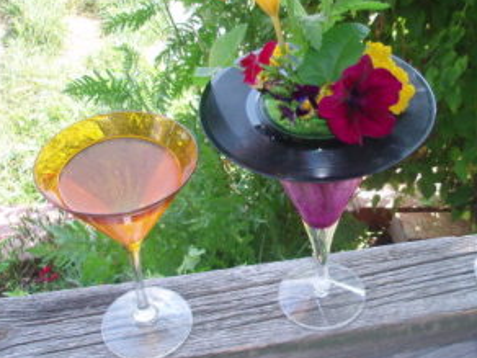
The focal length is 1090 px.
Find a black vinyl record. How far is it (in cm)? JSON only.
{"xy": [306, 154], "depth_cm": 76.4}
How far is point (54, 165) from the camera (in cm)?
80.0
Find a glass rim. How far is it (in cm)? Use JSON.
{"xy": [121, 213], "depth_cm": 75.0}
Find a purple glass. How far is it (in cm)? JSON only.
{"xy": [320, 277], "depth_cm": 91.3}
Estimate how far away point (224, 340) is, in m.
0.851
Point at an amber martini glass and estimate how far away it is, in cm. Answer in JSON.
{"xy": [126, 210], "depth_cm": 77.3}
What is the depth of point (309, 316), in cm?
87.9
